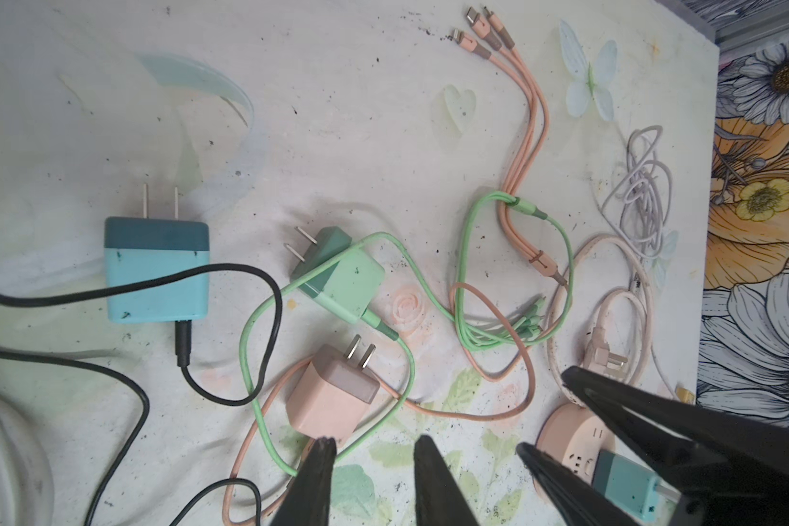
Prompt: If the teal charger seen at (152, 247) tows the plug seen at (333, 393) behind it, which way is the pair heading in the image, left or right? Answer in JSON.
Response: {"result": "left"}

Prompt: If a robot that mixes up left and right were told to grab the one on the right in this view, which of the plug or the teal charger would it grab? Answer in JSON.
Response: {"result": "the teal charger"}

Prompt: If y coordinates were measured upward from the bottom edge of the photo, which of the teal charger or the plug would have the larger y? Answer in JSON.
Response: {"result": "the teal charger"}

